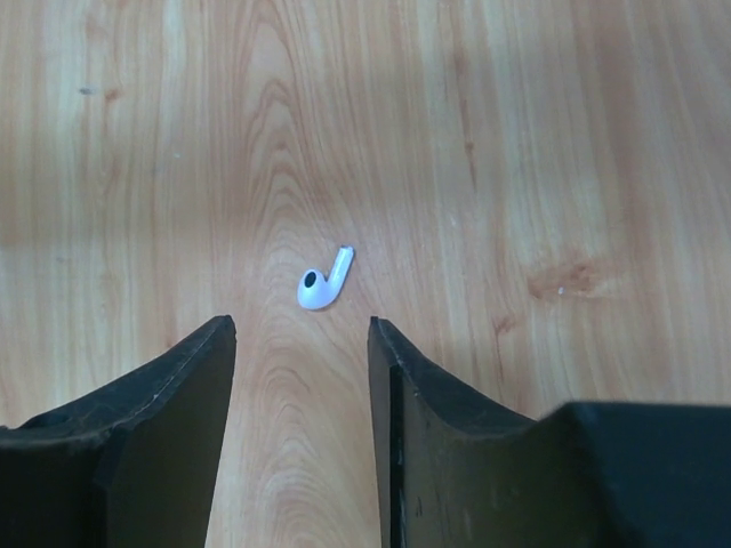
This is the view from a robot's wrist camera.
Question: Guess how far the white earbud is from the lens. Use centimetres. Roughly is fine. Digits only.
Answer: 20

